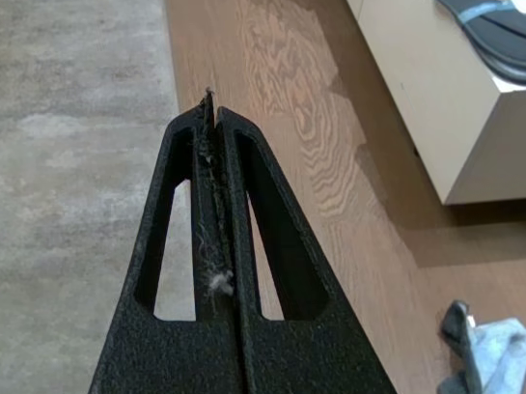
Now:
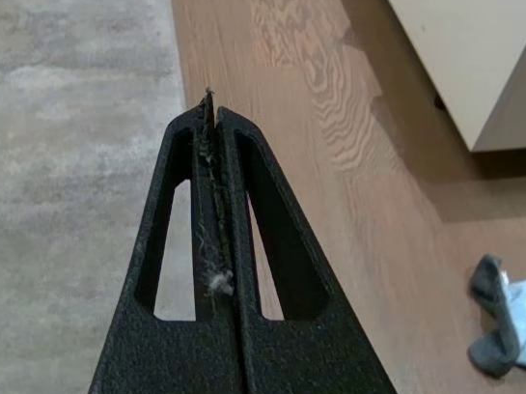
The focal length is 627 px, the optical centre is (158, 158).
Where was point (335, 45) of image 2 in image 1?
[323, 93]
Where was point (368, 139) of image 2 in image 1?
[352, 186]
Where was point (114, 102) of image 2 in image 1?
[118, 150]
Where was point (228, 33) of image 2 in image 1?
[223, 81]
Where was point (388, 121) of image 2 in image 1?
[371, 168]
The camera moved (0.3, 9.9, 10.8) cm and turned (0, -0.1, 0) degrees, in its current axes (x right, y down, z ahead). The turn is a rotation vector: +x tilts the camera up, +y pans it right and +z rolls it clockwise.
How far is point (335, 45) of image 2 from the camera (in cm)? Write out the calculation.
Match in image 1: (323, 93)
Lens distortion: small
With the camera's turn undone = (323, 93) rotated by (0, 0.1, 0) degrees = (324, 93)
Disparity in y = 93 - 45 = 48 px
Pixels from centre = 93 - 158 = -65 px
Depth = (focal length * move down - pixels from centre * move ahead) / disparity = (627 * 9.9 - (-65) * 10.8) / 48 = (6207.3 - (-702)) / 48 = 6909.3 / 48 = 143.9 cm
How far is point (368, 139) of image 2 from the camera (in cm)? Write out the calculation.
Match in image 1: (352, 186)
Lens distortion: small
With the camera's turn undone = (352, 186) rotated by (0, 0.1, 0) degrees = (353, 186)
Disparity in y = 186 - 139 = 47 px
Pixels from centre = 186 - 158 = 28 px
Depth = (focal length * move down - pixels from centre * move ahead) / disparity = (627 * 9.9 - 28 * 10.8) / 47 = (6207.3 - 302.4) / 47 = 5904.9 / 47 = 125.6 cm
